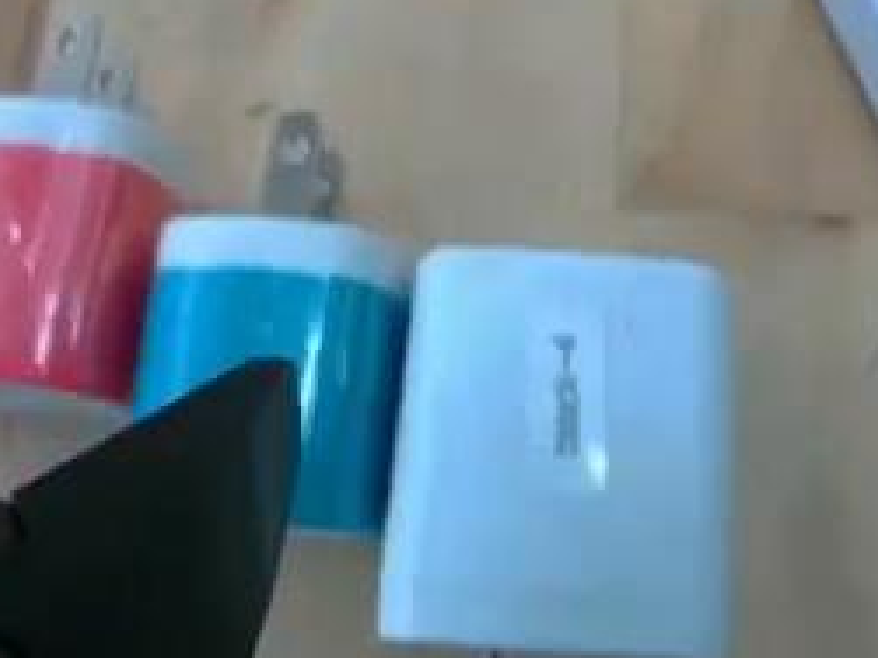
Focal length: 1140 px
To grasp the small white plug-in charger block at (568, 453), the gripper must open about 1.4in.
